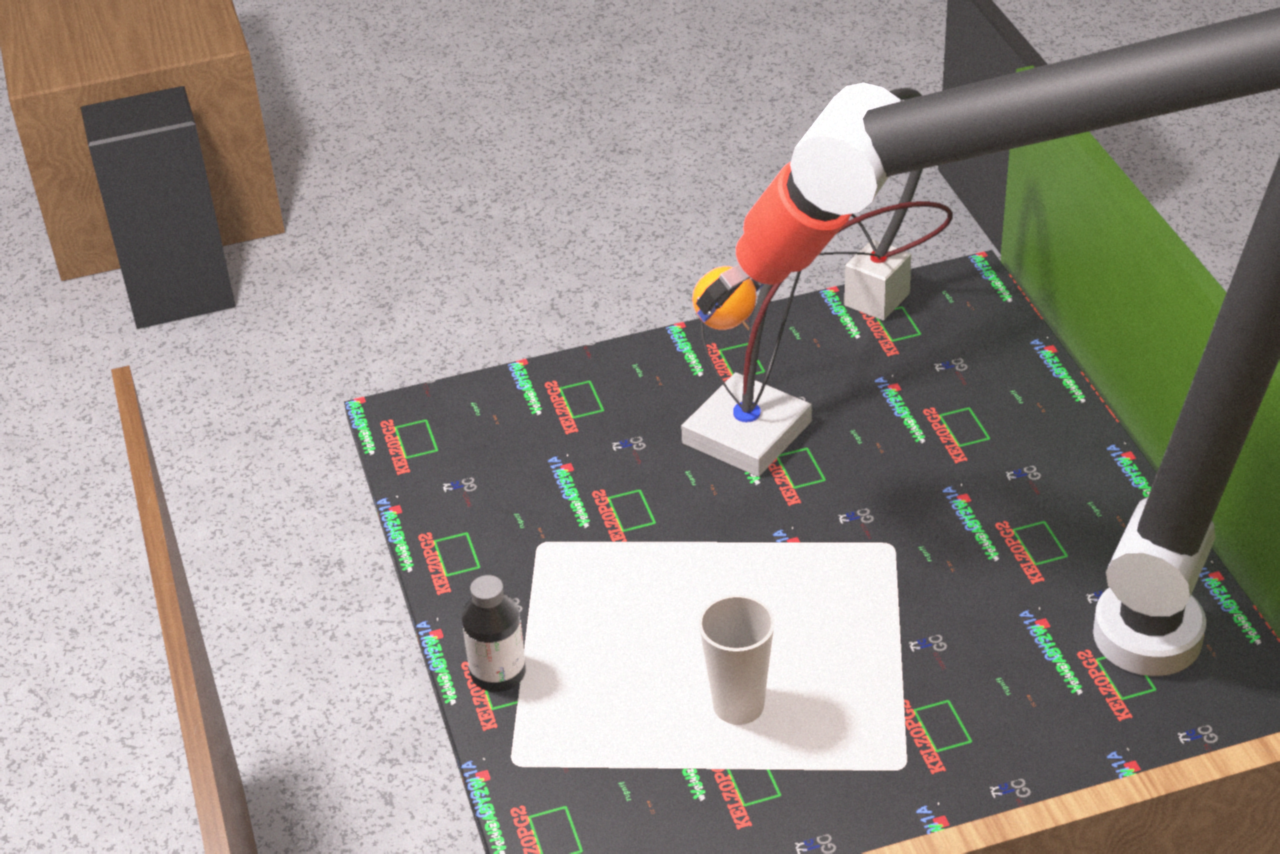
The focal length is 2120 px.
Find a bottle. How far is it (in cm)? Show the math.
Location: (493, 636)
Edge pixels: (464, 637), (520, 629)
Size in the image = sqrt((520 - 464)^2 + (637 - 629)^2) = 57 px
True size ≈ 5.3 cm
Distance = focal length * true size / size in the image = 2120 * 5.3 / 57 = 197.1 cm
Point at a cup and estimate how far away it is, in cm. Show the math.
Location: (737, 655)
Edge pixels: (736, 595), (736, 724)
Size in the image = 724 - 595 = 129 px
True size ≈ 12.4 cm
Distance = focal length * true size / size in the image = 2120 * 12.4 / 129 = 203.8 cm
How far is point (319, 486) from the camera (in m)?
3.153
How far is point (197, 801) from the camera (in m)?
1.822
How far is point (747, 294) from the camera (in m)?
2.010
